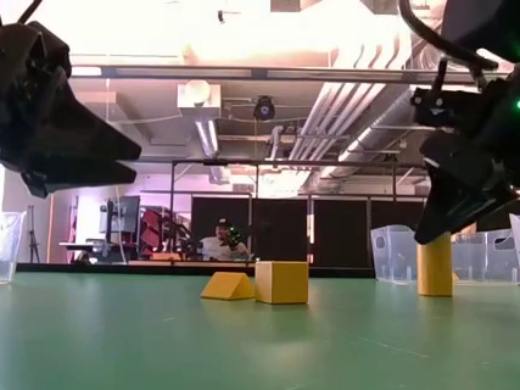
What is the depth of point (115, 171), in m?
0.351
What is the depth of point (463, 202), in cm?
32.1
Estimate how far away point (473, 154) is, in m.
0.270
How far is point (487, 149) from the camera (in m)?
0.272
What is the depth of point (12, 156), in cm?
32.1
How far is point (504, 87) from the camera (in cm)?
31.2
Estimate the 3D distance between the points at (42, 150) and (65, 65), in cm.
10.9
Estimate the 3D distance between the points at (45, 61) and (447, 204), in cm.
32.8
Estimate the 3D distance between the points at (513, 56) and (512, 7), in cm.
4.5
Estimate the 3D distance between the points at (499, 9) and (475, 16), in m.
0.016
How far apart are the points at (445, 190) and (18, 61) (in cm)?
32.6
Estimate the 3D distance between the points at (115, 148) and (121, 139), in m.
0.009
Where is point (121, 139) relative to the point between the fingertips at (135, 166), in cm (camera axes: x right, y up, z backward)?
-0.3, 1.6, 3.0
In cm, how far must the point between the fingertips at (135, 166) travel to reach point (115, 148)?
3.6
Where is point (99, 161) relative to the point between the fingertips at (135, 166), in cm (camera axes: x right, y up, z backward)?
-3.7, 0.7, -1.7
